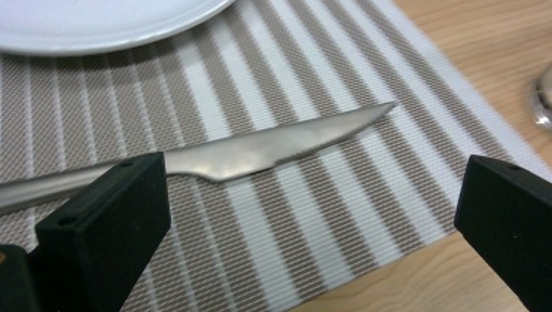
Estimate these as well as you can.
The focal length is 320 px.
> How far do you reckon the knife near (265, 147) is from point (113, 33), in centimeters?
around 10.2cm
> Length of the straight line joining point (192, 222) and point (484, 36), in centimeters?
around 21.6cm
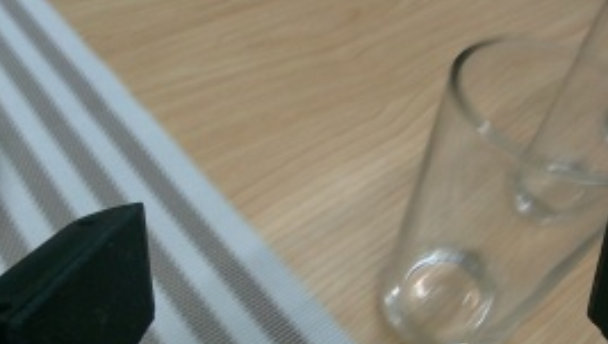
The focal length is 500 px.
> How far do you reckon point (30, 19) is from point (399, 53), in centimeters?
around 24.3cm
> Length of the straight line joining point (374, 7) and point (233, 201), in centimeters?
around 21.9cm
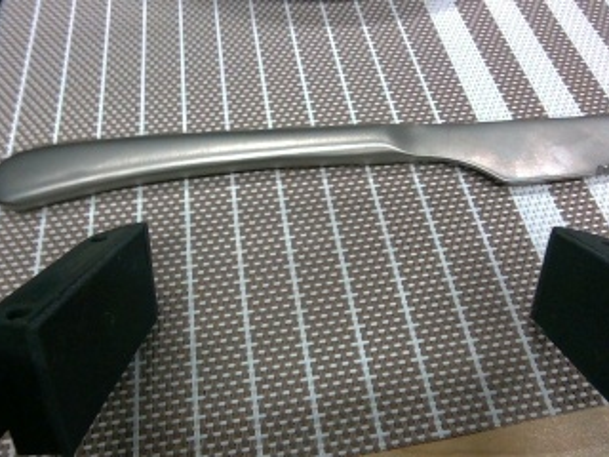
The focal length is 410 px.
> How far do you reckon the knife handle near (189, 162) is from point (214, 406), in centimeters?
around 6.2cm
> Length of the straight line joining point (549, 383) and point (176, 158), in centimeters?
around 10.7cm
